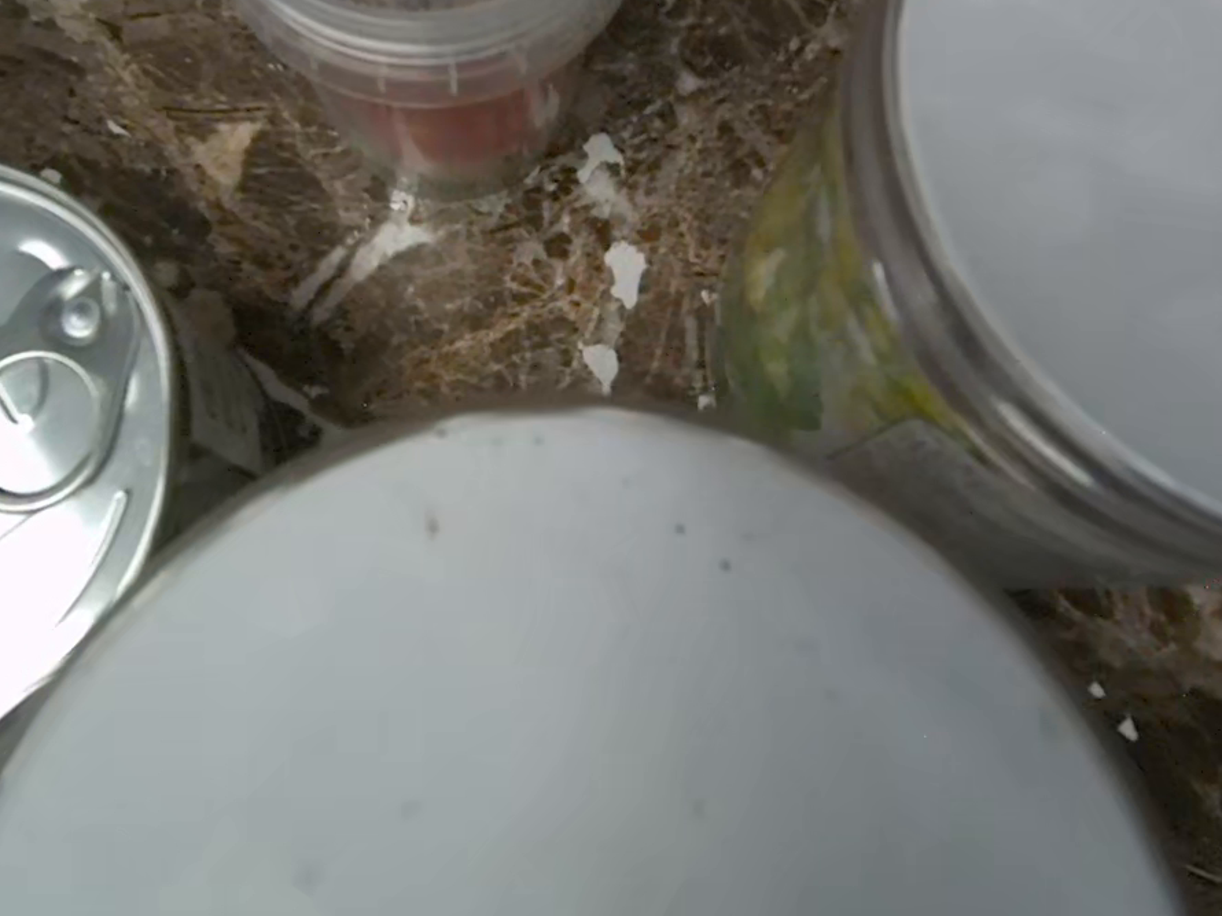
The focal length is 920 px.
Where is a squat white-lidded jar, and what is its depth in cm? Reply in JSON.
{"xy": [549, 787], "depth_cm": 6.4}
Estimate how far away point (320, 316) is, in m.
0.19
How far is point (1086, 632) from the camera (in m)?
0.17
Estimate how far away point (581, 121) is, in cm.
19.9
